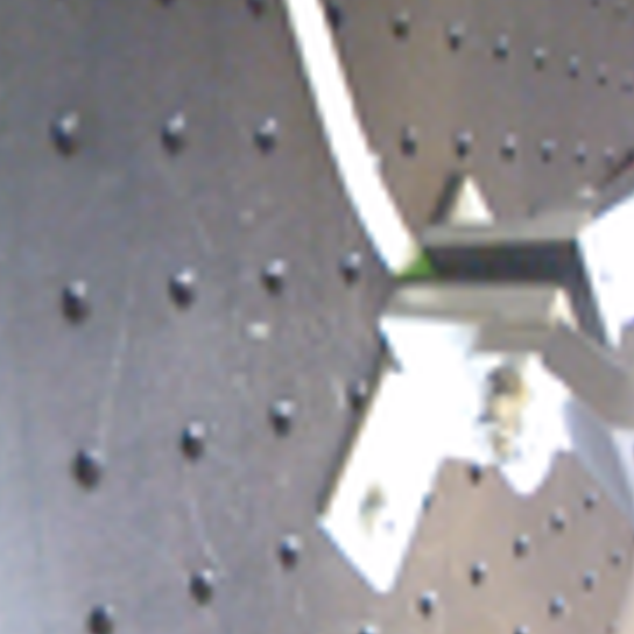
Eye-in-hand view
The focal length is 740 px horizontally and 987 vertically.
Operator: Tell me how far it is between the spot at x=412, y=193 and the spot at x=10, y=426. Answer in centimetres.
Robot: Just about 11.9 centimetres.
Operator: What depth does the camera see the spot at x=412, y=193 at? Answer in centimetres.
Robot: I'd say 20.4 centimetres.
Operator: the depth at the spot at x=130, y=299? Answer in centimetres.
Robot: I'd say 14.7 centimetres.
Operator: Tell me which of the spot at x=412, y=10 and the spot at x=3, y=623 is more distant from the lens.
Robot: the spot at x=412, y=10
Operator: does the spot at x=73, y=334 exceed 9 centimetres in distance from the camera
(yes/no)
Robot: Yes
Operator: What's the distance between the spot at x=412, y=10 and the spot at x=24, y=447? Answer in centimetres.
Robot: It comes to 14.0 centimetres.
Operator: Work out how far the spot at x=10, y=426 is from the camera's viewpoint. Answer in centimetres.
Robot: The spot at x=10, y=426 sits about 13.0 centimetres away.
